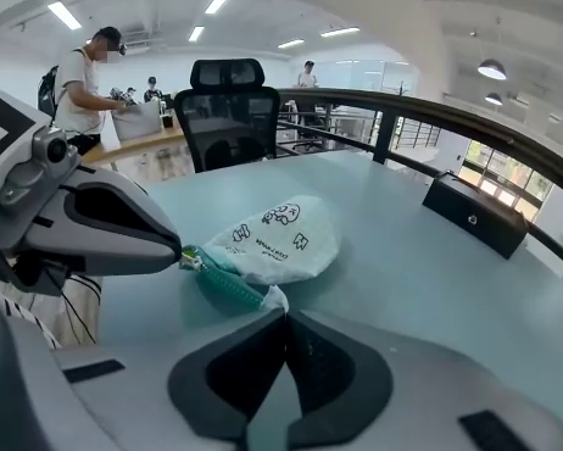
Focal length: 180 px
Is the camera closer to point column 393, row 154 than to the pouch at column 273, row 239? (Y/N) N
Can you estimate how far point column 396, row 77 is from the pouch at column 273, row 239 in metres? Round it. about 5.7 meters
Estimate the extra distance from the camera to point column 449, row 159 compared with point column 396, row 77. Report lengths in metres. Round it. about 0.7 meters
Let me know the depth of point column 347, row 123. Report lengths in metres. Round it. about 3.4 meters
